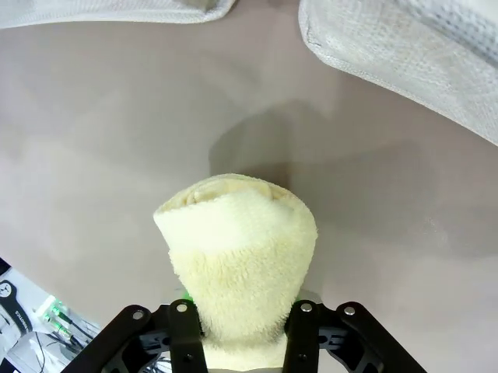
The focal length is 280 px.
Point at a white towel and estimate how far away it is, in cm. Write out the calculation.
Pixel: (239, 233)
Edges: (189, 292), (313, 247)
Size in pixels = √((313 − 189)² + (292 − 247)²) = 132 px
True size ≈ 5.3 cm
Distance from the camera = focal length × true size ÷ size in pixels = 280 × 5.3 ÷ 132 = 11.2 cm
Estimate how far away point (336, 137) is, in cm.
14.2
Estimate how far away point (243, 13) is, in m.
0.125
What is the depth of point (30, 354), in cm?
66.8
